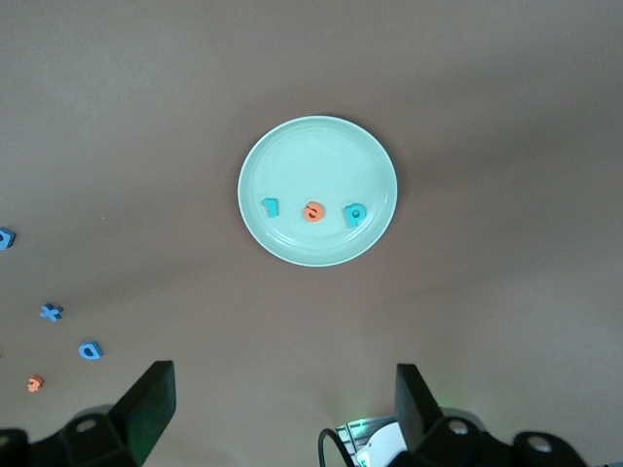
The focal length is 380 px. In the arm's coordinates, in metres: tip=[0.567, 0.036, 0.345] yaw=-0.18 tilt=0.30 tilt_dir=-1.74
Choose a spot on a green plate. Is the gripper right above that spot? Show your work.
Green plate: pixel (311, 155)
Going straight down, the gripper lands at: (301, 173)
Error right in the image ≈ 0.014 m
Error up in the image ≈ 0.024 m
Image right, in the arm's axes = (cos(yaw), sin(yaw)) = (cos(-0.18), sin(-0.18)) = (0.984, -0.179)
Image up, in the arm's axes = (-sin(yaw), cos(yaw)) = (0.179, 0.984)
Move = error right * image right + error up * image up = 0.014 * (0.984, -0.179) + 0.024 * (0.179, 0.984) = (0.018, 0.021) m
New position = tip + move = (0.567, 0.036) + (0.018, 0.021) = (0.585, 0.057) m
Distance to move = sqrt(0.018^2 + 0.021^2) = 0.028 m
Lined up (within 0.02 m)? 0.028 >= 0.02, so no
